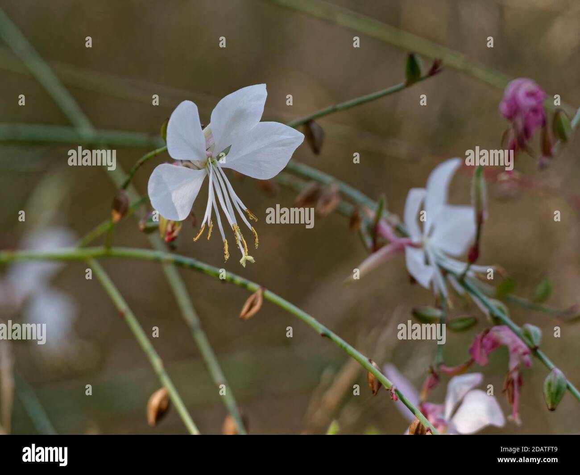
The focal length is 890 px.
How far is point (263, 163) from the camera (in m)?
0.155
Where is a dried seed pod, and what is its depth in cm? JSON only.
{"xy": [157, 406], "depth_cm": 17.2}
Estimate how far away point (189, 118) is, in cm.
14.6
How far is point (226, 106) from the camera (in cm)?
15.0
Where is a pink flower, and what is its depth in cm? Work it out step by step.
Position in the image: (514, 359)
Edge pixels: (491, 328), (519, 422)
Apparent size = √((519 − 491)² + (422 − 328)²) = 98 px
Physical size ≈ 1.8 cm
Depth = focal length × physical size ÷ apparent size = 890 × 1.8 ÷ 98 = 16.3 cm
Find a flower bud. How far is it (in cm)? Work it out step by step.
Position in the image: (479, 194)
Edge pixels: (478, 166), (479, 224)
Apparent size = √((479 − 478)² + (224 − 166)²) = 58 px
Physical size ≈ 1.0 cm
Depth = focal length × physical size ÷ apparent size = 890 × 1.0 ÷ 58 = 15.3 cm
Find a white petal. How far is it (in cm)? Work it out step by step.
Position in the image: (263, 150)
Edge pixels: (221, 166), (301, 133)
Apparent size = √((301 − 221)² + (166 − 133)²) = 87 px
Physical size ≈ 1.5 cm
Depth = focal length × physical size ÷ apparent size = 890 × 1.5 ÷ 87 = 15.3 cm
